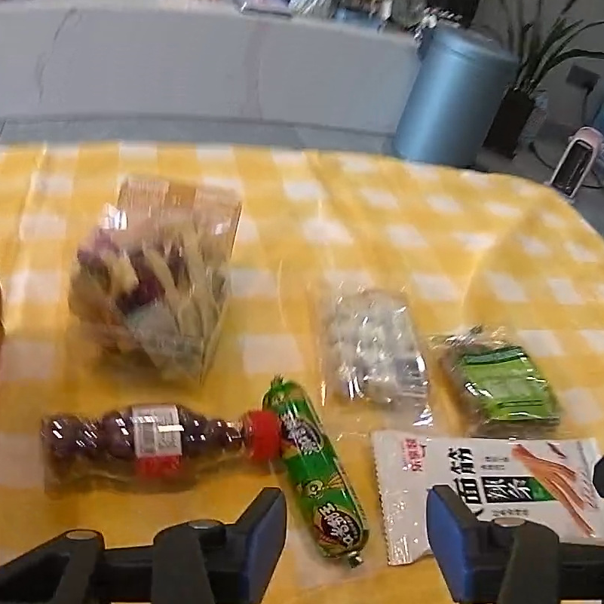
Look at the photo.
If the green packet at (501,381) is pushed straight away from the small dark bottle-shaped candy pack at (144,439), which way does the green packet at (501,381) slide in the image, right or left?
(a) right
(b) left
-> a
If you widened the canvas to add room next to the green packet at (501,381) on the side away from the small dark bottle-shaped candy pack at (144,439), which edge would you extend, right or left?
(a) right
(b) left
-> a
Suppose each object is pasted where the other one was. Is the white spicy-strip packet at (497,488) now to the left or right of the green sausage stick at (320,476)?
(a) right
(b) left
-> b
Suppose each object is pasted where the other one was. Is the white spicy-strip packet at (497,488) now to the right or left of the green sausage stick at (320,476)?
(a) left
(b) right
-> a
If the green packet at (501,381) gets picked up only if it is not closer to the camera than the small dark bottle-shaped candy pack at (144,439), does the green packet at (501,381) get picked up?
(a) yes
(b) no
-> a
